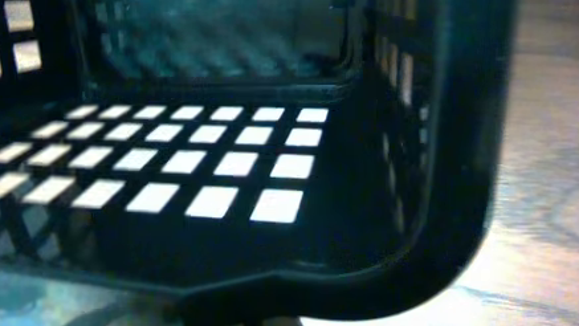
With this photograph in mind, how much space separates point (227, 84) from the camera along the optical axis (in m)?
0.147

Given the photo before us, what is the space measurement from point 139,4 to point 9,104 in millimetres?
56

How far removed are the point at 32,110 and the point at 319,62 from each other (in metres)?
0.100

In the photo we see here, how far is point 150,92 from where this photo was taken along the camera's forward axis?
154 millimetres

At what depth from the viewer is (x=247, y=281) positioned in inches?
2.83

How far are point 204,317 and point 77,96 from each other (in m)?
0.118

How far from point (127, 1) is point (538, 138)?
13.8cm

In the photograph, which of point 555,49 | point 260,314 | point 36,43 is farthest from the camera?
point 36,43

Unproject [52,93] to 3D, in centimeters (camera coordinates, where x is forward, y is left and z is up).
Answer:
(14.9, 8.7, 2.5)

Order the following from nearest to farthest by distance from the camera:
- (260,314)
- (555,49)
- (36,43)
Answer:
(260,314) → (555,49) → (36,43)

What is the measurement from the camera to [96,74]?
15.5 centimetres

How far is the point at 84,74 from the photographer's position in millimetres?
155

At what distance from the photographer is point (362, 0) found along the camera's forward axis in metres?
0.129

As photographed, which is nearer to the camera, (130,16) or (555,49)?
(555,49)

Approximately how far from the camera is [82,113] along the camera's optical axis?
0.144 m

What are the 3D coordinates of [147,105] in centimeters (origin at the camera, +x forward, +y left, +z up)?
(14.8, 5.0, 2.0)

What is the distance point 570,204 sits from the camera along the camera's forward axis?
136 millimetres

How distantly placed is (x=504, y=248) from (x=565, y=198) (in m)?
0.024

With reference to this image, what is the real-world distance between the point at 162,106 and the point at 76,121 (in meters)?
0.029

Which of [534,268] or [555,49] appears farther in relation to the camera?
[534,268]

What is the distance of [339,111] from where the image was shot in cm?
13.3

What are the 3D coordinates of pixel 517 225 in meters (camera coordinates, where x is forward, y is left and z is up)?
(0.142, -0.071, -0.020)
